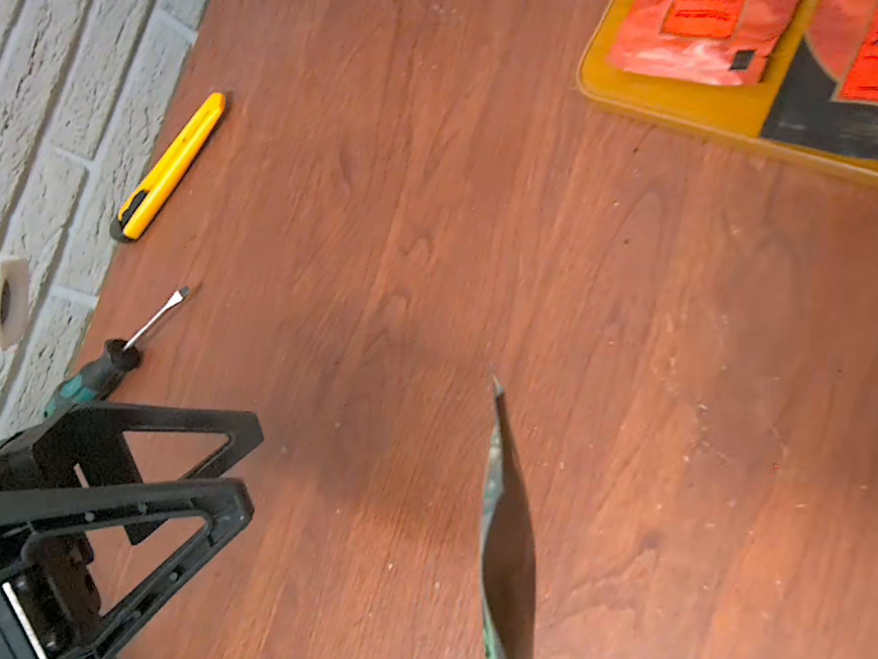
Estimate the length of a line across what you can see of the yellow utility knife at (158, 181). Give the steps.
Physical span ≈ 14.9 cm
Edges: (118, 240), (221, 93)
Span in the image = sqrt((221 - 118)^2 + (240 - 93)^2) = 179 px
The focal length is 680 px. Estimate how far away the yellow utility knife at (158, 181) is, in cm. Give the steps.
Depth = focal length * physical span / span in the image = 680 * 14.9 / 179 = 56.6 cm
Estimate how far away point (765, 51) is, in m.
0.28
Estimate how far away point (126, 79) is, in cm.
65.7
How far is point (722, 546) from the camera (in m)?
0.26
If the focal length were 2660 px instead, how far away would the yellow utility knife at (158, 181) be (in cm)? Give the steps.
Depth = focal length * physical span / span in the image = 2660 * 14.9 / 179 = 221.4 cm
